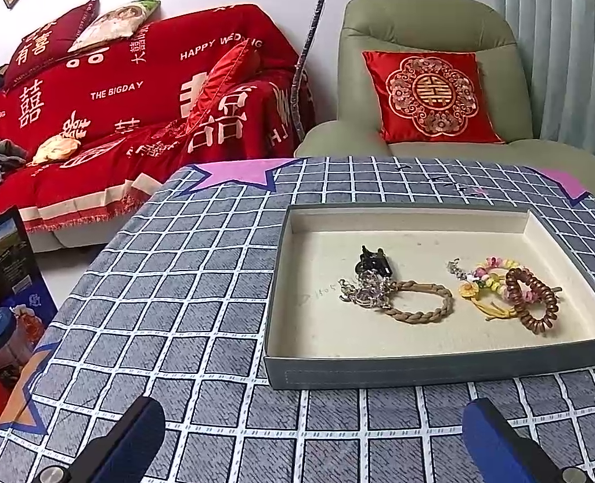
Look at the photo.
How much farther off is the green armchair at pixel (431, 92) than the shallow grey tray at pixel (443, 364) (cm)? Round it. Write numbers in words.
eighty-four centimetres
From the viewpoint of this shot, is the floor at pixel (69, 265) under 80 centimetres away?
no
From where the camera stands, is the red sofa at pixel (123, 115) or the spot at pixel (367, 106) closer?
the spot at pixel (367, 106)
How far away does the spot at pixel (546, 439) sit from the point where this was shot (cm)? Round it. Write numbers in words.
seventeen centimetres
